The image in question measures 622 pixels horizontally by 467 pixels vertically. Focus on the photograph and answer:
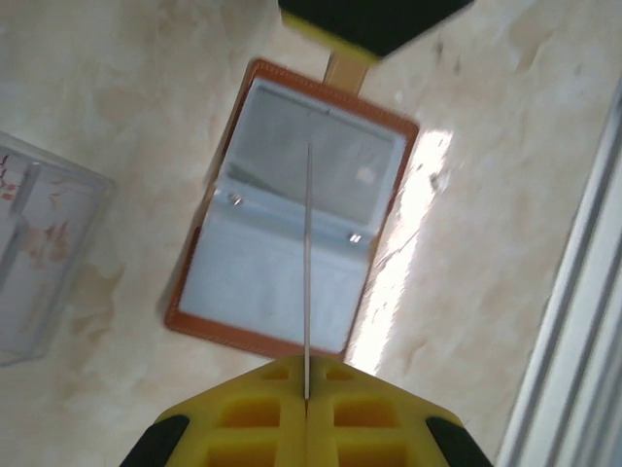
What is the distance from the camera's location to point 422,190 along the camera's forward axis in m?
0.237

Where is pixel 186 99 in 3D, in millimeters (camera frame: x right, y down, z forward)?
(-65, -76, 210)

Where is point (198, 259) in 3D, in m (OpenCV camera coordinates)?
(-0.057, 0.012, 0.205)

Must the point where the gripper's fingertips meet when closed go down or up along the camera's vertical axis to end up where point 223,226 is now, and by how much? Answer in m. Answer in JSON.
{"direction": "up", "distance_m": 0.040}

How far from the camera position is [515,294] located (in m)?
0.251

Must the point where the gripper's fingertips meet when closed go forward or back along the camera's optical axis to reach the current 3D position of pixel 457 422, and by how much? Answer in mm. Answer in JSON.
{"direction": "back", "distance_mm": 31}

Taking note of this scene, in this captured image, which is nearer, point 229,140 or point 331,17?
point 331,17

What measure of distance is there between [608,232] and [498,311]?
0.095 meters

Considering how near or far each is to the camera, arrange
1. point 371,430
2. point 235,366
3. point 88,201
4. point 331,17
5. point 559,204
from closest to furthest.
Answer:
point 371,430 < point 331,17 < point 88,201 < point 235,366 < point 559,204

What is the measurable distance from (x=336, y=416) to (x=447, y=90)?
22.1cm

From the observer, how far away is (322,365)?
84mm

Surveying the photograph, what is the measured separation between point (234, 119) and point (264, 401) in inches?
6.85

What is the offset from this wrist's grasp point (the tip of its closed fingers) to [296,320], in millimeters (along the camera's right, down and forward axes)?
(-5, 13, 121)

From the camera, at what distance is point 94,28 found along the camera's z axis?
200mm

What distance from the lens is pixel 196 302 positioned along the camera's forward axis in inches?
8.07

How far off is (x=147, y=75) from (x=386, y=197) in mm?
149

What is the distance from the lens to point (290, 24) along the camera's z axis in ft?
0.395

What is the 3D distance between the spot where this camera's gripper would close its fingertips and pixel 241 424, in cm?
2.5

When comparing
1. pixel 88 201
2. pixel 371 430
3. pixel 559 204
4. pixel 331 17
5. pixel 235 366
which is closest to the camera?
pixel 371 430

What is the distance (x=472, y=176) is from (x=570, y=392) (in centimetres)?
16.7

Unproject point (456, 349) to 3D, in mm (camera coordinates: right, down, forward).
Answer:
(99, 73, 247)

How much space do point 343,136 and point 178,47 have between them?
103mm

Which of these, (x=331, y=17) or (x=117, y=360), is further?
(x=117, y=360)

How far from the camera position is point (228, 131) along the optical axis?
215 millimetres

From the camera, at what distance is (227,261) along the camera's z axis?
0.207 meters

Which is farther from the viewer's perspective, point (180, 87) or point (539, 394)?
point (539, 394)

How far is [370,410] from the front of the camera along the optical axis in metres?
0.071
